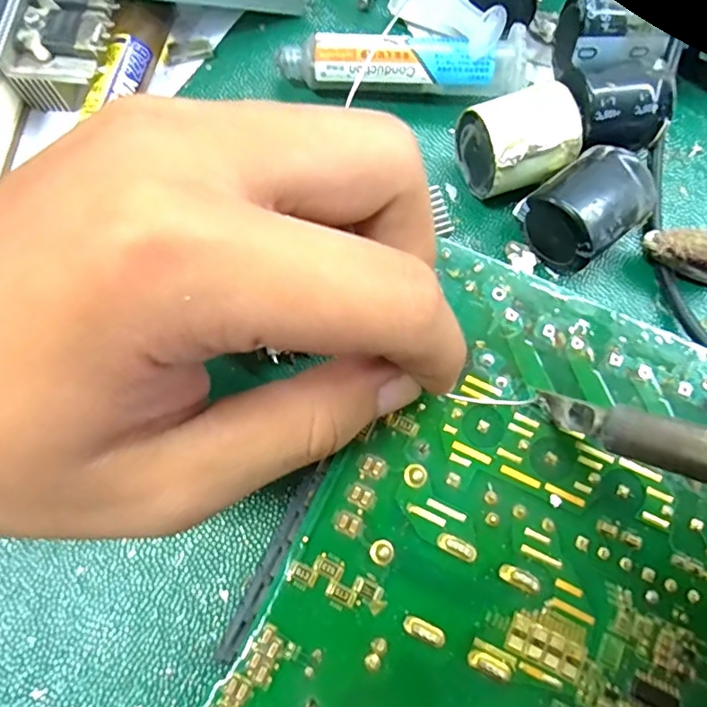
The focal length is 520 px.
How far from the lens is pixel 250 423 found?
100 millimetres

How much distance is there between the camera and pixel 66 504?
88 mm

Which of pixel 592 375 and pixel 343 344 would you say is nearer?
pixel 343 344

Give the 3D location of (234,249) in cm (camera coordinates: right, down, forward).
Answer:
(-1.6, -1.4, 7.2)

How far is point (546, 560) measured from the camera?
0.12 meters

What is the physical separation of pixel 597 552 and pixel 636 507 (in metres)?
0.01

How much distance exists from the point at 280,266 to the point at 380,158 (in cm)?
3.4

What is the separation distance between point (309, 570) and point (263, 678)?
2.4 cm

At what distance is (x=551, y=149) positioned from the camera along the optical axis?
16.8 centimetres

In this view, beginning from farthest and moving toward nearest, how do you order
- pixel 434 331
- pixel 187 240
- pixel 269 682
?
1. pixel 269 682
2. pixel 434 331
3. pixel 187 240

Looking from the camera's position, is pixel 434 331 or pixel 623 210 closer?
pixel 434 331

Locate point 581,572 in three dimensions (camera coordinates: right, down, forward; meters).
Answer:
(0.054, 0.052, 0.122)

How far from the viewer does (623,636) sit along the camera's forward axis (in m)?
0.12

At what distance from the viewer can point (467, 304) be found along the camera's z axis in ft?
0.47

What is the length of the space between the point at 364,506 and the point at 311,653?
1.33 inches

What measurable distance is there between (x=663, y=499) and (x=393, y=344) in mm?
89

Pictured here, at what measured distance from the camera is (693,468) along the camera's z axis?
0.351 ft

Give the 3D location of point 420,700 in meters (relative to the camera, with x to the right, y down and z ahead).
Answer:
(0.015, 0.076, 0.114)

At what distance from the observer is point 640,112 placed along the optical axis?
174mm

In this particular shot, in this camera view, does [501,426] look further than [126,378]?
Yes

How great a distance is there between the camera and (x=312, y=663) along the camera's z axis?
0.12 meters

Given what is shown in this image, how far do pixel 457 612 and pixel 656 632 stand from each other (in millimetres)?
45

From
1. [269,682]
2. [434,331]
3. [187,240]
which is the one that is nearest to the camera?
[187,240]
